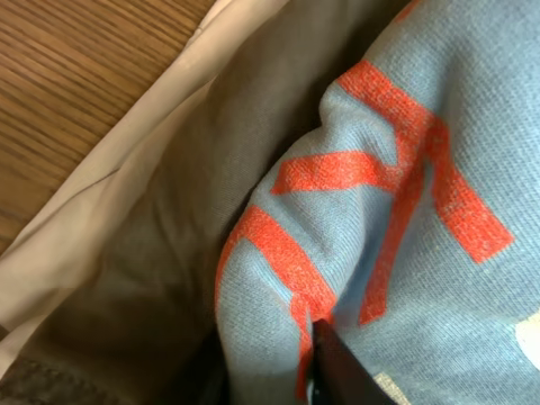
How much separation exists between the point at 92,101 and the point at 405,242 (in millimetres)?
139

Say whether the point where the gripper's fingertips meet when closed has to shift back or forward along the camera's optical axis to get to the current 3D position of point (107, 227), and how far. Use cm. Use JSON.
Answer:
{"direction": "forward", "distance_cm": 4.6}

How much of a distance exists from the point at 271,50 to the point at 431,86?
0.049 meters

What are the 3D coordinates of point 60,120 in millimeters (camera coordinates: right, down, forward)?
(-88, -34, 153)

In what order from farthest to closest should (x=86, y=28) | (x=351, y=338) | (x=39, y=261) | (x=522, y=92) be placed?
(x=86, y=28), (x=39, y=261), (x=351, y=338), (x=522, y=92)

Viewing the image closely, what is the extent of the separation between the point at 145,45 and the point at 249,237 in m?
0.122

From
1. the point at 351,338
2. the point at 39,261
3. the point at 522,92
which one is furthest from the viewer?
the point at 39,261

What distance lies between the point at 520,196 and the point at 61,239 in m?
0.148

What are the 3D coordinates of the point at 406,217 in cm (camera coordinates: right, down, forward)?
(3.3, 0.4, 8.8)

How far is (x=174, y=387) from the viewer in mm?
59

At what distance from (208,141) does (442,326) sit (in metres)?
0.080

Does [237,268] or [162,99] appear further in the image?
[162,99]

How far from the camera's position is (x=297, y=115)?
10.6 centimetres

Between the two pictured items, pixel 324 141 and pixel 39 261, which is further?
pixel 39 261

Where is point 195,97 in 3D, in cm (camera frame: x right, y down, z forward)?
(-3.0, -4.3, 14.8)

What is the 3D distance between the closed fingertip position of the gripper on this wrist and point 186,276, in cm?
3.2

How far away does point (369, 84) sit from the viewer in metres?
0.086

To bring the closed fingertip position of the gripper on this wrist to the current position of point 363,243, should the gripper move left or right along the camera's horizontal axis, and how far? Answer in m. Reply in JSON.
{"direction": "right", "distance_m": 0.023}

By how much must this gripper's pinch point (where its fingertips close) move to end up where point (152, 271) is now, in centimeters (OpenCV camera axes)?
(-3.7, -1.3, 1.8)

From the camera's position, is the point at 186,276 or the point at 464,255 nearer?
the point at 464,255

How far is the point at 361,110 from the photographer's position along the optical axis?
0.088m

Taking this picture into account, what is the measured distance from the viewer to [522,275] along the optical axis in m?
0.077

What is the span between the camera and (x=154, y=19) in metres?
0.165

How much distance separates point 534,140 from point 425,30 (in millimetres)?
32

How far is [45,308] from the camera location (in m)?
0.136

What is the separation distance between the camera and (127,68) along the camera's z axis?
16.1cm

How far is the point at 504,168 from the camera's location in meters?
0.073
